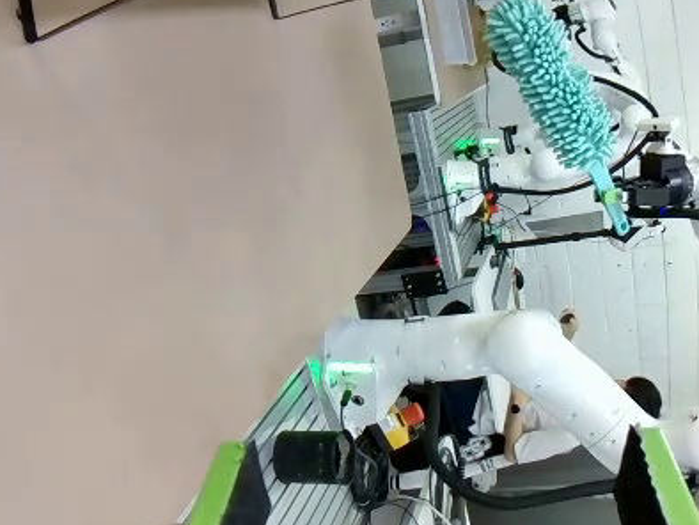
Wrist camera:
Which is nearest the camera out of the surface at <476, 220> and the surface at <410, 442>?
The surface at <410, 442>
Tell me: the surface at <371, 366> or the surface at <110, 509>, which is nearer the camera?
The surface at <110, 509>
Next, the distance between the surface at <110, 509> and the surface at <605, 502>.
3.357m
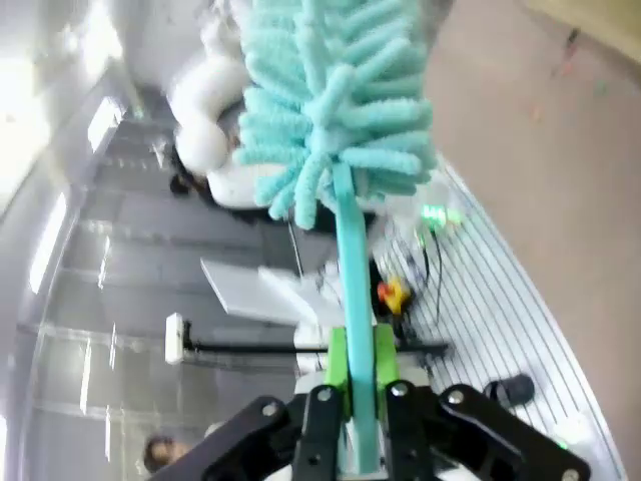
Which is nearest the camera out of the duster @ <336, 99> and the surface at <213, 166>?
The duster @ <336, 99>
Tell me: the surface at <522, 403> or the surface at <103, 301>, which is nearer the camera?
The surface at <522, 403>
Next, the distance between the surface at <70, 300> and the duster @ <336, 99>.
3.095m
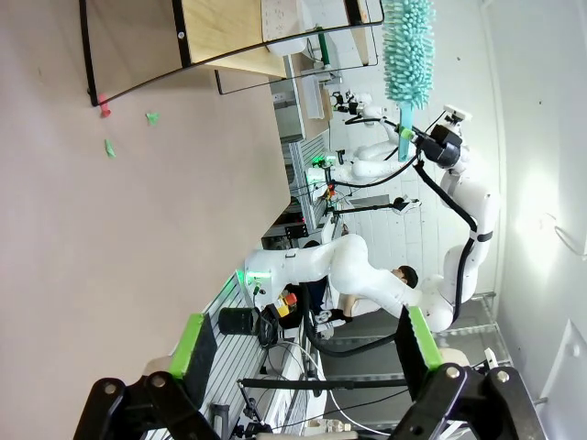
Which is nearest the camera out of the shelf @ <229, 32> and the surface at <565, 270>?
The shelf @ <229, 32>
Tell me: the surface at <468, 379> or the surface at <473, 321>, which is nearer the camera?
The surface at <468, 379>
Next, the distance between the surface at <473, 321> and the shelf @ <229, 32>.
3.826m
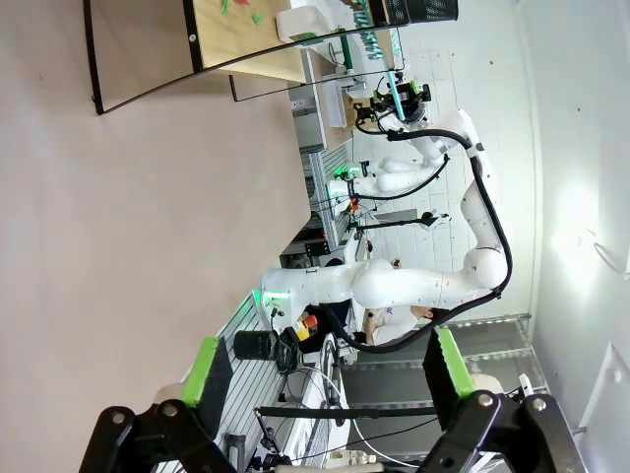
Which is nearest the camera out of the surface at <456, 224> and the shelf @ <227, 40>?
The shelf @ <227, 40>
Tell me: the surface at <507, 357> or the surface at <346, 210>, which is nearer the camera?
The surface at <346, 210>
Next, the distance between the shelf @ <227, 40> and the surface at <456, 224>.
3.365m
